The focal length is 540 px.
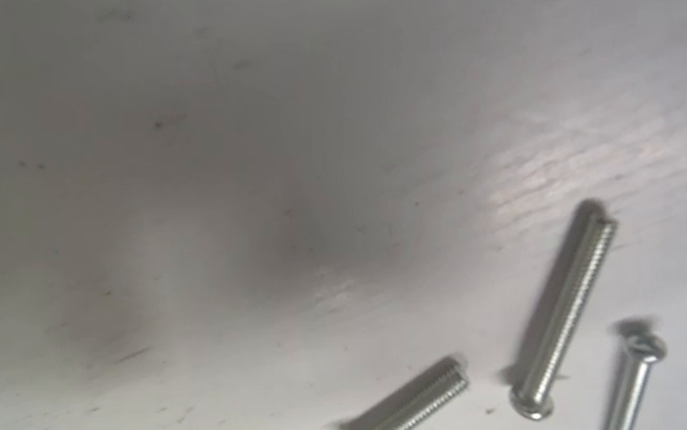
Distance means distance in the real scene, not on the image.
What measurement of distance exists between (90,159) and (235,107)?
0.03 metres

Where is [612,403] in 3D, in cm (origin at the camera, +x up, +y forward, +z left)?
(-4.0, 12.0, -6.1)

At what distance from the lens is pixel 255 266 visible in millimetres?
107

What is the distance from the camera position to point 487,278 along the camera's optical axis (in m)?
0.11

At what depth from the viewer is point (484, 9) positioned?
0.291 feet

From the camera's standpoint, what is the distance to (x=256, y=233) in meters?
0.10

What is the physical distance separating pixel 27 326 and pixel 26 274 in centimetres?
1.2

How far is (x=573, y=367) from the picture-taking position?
4.57 inches

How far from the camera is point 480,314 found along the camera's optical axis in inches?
4.36

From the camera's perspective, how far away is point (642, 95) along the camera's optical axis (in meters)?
0.09

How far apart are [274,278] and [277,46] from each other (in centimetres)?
4.1

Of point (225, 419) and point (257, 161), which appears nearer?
point (257, 161)

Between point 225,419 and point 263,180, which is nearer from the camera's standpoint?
point 263,180

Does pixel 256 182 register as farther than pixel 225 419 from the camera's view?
No

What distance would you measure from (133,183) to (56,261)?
0.078ft

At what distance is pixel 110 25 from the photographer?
90mm

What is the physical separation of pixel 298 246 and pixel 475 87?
0.137ft

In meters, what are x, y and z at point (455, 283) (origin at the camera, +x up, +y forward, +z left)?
(-0.013, 0.108, -0.022)

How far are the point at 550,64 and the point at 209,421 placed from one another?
0.10 m

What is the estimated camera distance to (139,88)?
0.307ft

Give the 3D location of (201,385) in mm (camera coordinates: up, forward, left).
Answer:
(-36, 119, 32)
